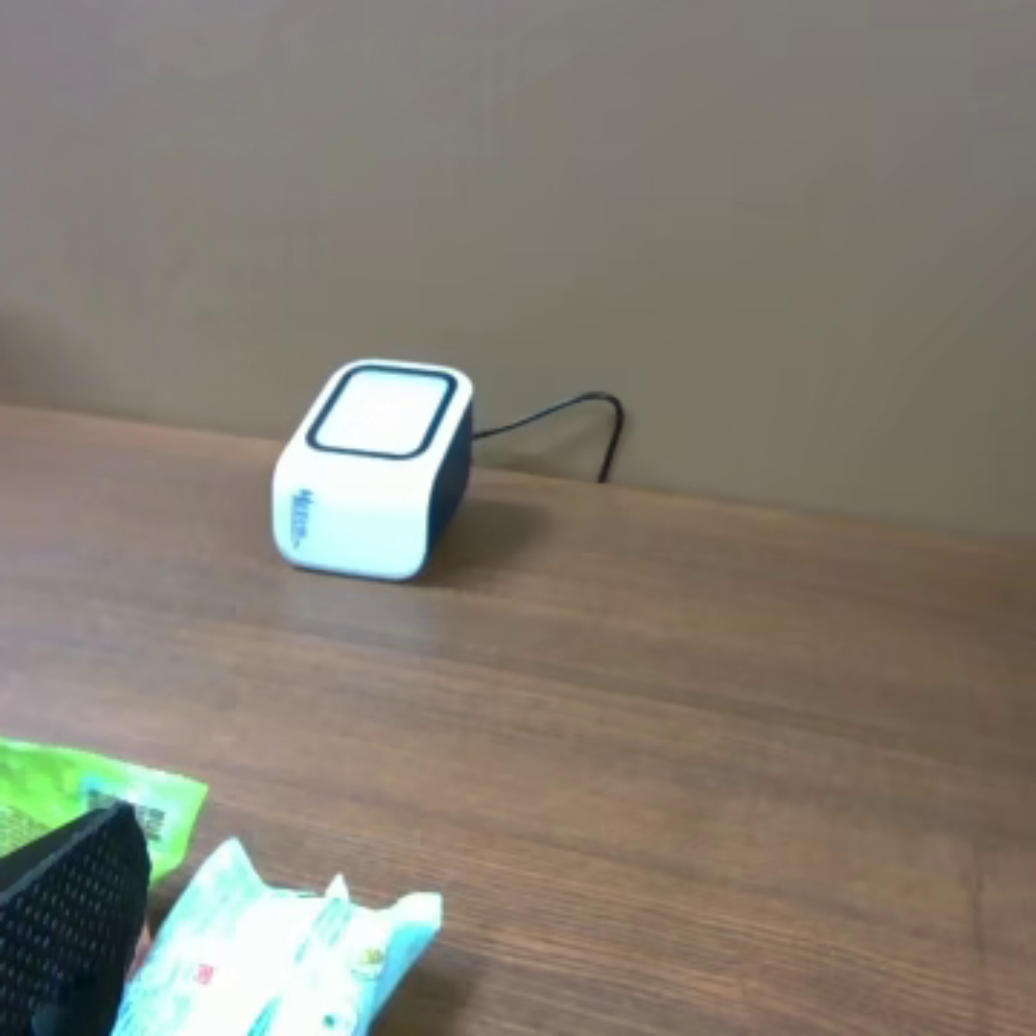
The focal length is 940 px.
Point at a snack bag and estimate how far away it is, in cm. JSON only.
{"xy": [280, 962], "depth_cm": 25.5}
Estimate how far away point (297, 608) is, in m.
0.479
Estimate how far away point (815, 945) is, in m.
0.309
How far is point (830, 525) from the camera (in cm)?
59.8
